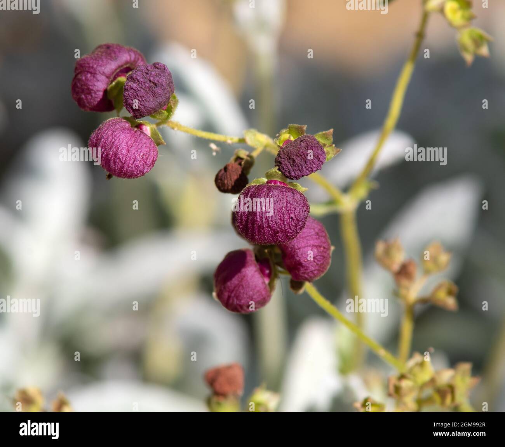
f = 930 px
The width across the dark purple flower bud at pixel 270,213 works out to 1.1 cm.
